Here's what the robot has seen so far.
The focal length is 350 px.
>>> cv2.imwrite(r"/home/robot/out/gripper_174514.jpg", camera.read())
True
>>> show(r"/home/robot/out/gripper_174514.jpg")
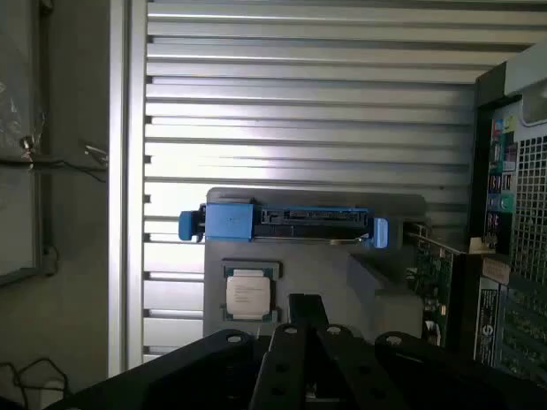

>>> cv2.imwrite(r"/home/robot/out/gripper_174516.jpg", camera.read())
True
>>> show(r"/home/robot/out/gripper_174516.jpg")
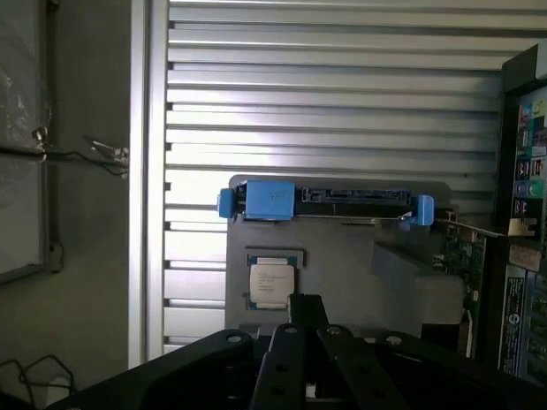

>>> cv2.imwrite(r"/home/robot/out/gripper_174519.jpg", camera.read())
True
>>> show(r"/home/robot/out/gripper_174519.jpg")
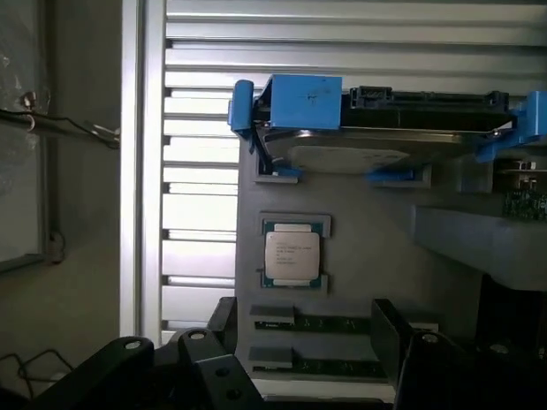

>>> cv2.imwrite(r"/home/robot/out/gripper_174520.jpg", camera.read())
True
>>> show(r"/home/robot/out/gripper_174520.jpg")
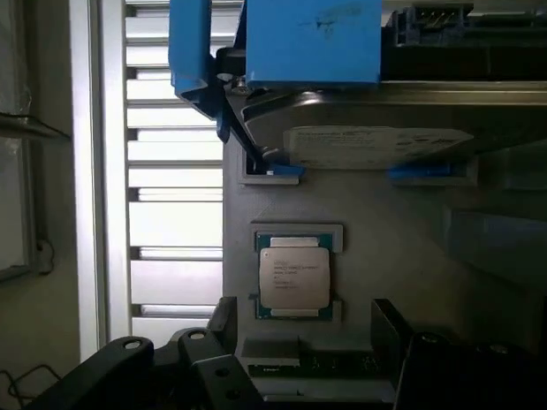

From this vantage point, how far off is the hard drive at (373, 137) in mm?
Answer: 113
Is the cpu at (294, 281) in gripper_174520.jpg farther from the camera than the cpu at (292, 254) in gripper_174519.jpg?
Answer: no
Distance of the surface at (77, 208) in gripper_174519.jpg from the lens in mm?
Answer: 1128
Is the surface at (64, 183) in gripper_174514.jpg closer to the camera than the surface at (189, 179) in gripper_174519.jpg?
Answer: no
